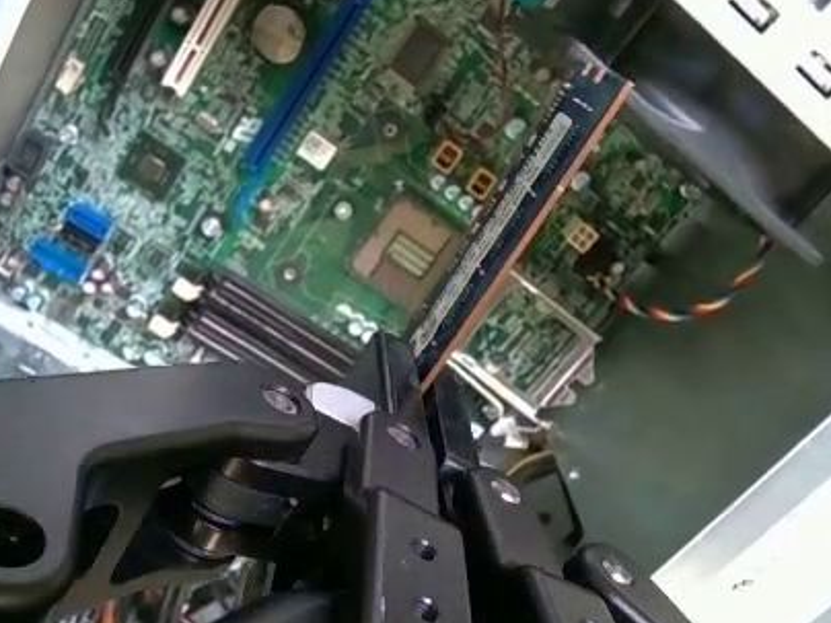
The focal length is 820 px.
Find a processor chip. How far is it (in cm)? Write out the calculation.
Location: (410, 249)
Endpoints: (380, 289), (437, 216)
Size in pixels = √((437 - 380)² + (289 - 216)²) = 93 px
Actual size ≈ 4.1 cm
Depth = focal length × actual size / size in pixels = 820 × 4.1 / 93 = 36.2 cm
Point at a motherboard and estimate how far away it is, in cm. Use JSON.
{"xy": [286, 107], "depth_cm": 32.6}
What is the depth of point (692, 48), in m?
0.190
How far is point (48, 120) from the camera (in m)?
0.326
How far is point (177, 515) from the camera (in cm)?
10.2
